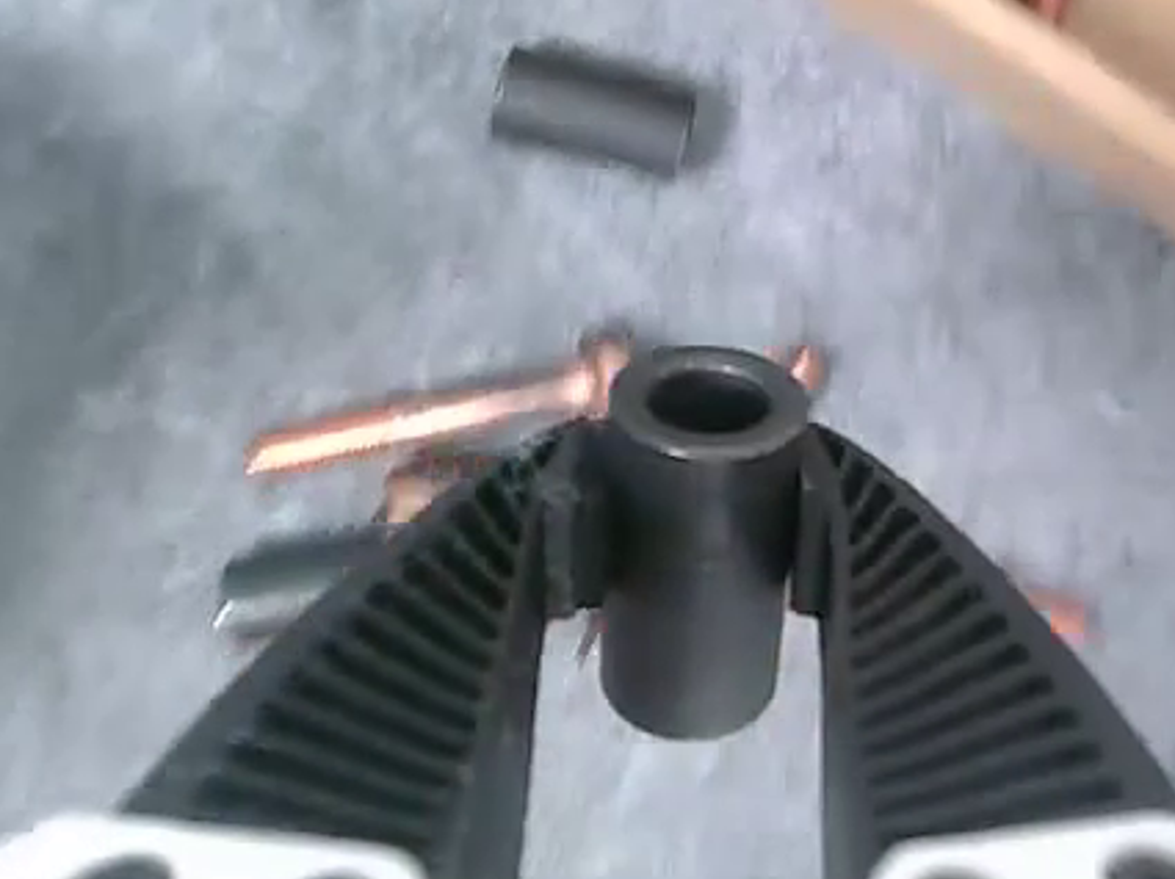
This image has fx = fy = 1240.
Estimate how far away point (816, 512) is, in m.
0.117
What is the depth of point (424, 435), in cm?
23.1
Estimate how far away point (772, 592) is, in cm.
12.3
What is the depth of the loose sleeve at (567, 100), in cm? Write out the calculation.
Physical span ≈ 3.5 cm
Edges: (499, 85), (693, 130)
Apparent span = √((693 − 499)² + (130 − 85)²) = 199 px
Depth = focal length × physical span / apparent span = 1240 × 3.5 / 199 = 21.8 cm
